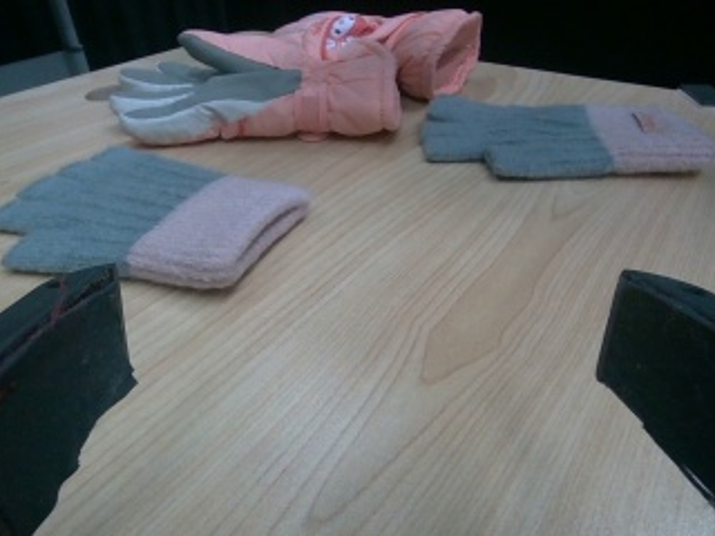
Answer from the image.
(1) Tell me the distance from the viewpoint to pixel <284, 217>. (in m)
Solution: 0.231 m.
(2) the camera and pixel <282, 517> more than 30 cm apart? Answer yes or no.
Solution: No.
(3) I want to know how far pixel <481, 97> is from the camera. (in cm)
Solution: 39.5 cm.
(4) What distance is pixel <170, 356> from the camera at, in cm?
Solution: 17.1 cm.
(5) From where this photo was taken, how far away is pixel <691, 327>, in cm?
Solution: 7.3 cm.
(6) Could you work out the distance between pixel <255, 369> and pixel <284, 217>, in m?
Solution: 0.088 m.
